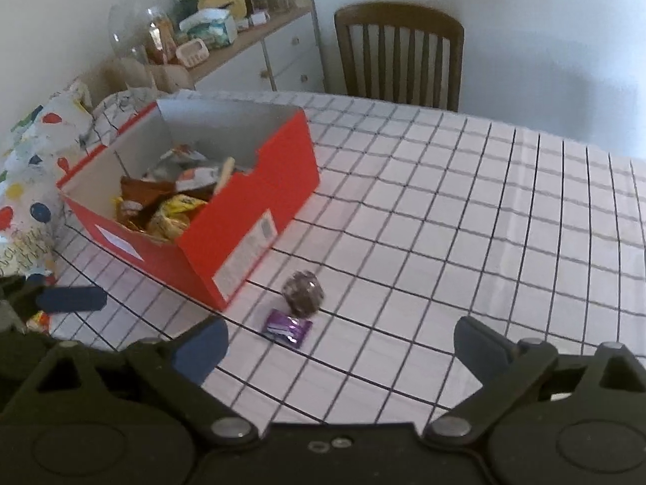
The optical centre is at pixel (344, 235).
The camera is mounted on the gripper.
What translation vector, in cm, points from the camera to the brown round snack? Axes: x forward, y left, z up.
[31.4, 3.5, -4.9]
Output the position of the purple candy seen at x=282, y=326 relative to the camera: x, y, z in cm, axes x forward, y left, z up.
[31.7, 5.3, -8.2]
